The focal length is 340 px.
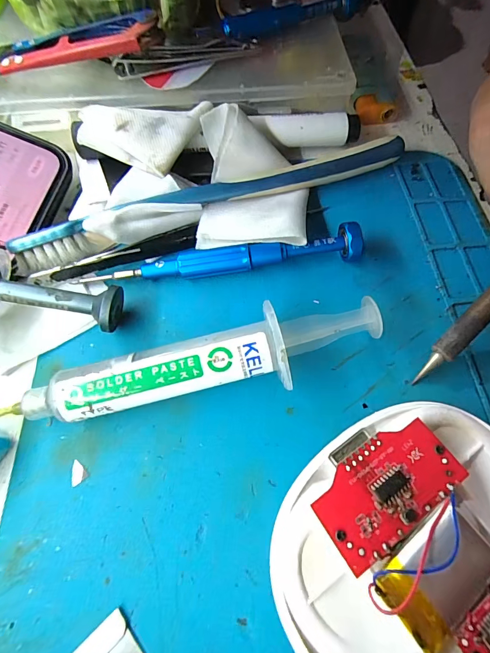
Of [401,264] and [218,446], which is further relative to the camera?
[401,264]

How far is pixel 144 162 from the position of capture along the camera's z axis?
151 millimetres

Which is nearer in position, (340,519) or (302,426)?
(340,519)

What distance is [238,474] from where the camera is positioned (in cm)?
11.8

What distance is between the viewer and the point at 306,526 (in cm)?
10.3

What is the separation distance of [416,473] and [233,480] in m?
0.057

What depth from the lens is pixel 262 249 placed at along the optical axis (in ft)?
0.464

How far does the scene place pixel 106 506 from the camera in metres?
0.118

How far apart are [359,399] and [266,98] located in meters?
0.147

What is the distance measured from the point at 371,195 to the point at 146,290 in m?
0.117

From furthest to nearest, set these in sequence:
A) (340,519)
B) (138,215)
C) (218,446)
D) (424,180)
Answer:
(424,180) > (138,215) > (218,446) > (340,519)

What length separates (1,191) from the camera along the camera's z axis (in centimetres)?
15.2

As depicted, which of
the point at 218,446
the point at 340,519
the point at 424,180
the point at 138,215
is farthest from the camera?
the point at 424,180

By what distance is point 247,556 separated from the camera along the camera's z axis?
0.359 ft

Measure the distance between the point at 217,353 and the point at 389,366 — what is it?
6.6cm

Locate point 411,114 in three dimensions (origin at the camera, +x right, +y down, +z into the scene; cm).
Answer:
(9.8, -12.5, 18.5)

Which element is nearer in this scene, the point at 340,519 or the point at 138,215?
the point at 340,519

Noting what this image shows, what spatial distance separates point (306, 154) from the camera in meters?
0.174

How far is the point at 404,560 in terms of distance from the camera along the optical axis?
9.0 centimetres

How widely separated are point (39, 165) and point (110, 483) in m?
0.141

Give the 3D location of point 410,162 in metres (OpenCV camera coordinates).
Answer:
(0.088, -0.087, 0.168)

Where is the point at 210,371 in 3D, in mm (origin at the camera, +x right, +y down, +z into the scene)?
(-11, 14, 115)

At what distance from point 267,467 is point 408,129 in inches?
7.59
